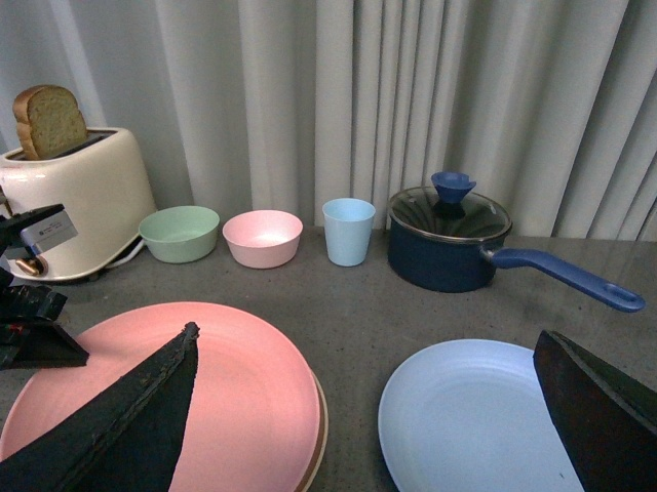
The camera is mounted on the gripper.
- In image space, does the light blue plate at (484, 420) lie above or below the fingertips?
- The light blue plate at (484, 420) appears below the fingertips in the image.
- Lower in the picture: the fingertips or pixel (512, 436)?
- In the picture, pixel (512, 436) appears lower than the fingertips.
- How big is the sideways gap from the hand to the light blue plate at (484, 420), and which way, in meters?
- Something like 0.134 m right.
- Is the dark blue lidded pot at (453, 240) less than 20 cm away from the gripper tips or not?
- No.
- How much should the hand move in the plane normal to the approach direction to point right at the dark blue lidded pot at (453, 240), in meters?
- Shift 0.143 m right and 0.169 m down.
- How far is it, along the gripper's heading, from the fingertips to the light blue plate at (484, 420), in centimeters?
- Close to 17.0 cm.
